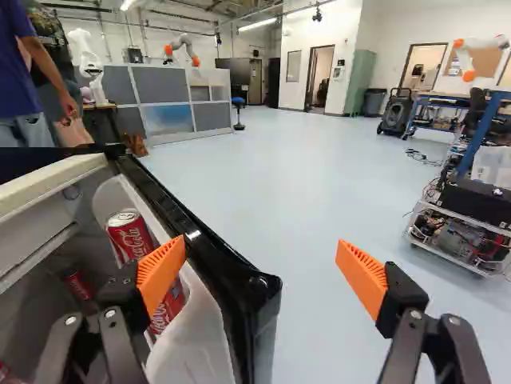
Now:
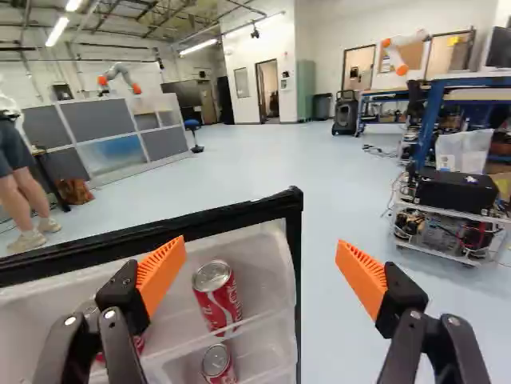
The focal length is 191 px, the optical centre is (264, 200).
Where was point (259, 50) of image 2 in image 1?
[318, 34]
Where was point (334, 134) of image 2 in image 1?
[379, 132]
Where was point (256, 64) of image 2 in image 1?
[312, 48]
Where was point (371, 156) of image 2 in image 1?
[413, 161]
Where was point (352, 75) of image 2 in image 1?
[415, 73]
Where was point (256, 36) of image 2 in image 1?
[318, 19]
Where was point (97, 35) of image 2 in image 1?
[164, 3]
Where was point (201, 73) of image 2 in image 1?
[255, 51]
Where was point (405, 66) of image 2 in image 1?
[473, 72]
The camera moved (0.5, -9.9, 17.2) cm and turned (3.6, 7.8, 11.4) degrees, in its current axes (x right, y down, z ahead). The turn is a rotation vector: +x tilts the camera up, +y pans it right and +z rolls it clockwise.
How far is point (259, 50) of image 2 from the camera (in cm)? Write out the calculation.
In image 1: (318, 34)
Lens distortion: small
Corrected for the turn = (318, 34) rotated by (-3.6, -7.8, -11.4) degrees = (259, 52)
Shift in y = 52 - 50 = 2 px, too small to triangulate
Depth: about 640.0 cm
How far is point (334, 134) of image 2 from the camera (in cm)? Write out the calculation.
In image 1: (379, 132)
Lens distortion: small
Corrected for the turn = (379, 132) rotated by (-3.6, -7.8, -11.4) degrees = (331, 132)
Shift in x = 331 - 334 = -3 px, too small to triangulate
Depth: about 469.1 cm
